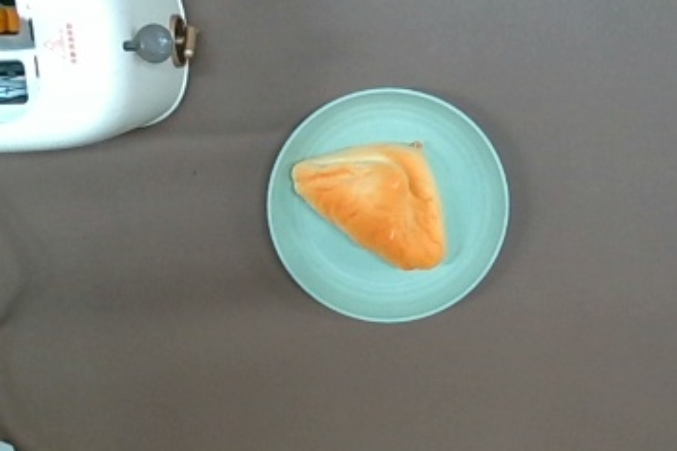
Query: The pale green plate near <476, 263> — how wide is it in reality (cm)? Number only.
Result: 20.1
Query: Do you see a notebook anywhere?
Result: no
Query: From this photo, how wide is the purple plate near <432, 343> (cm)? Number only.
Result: no purple plate in this image
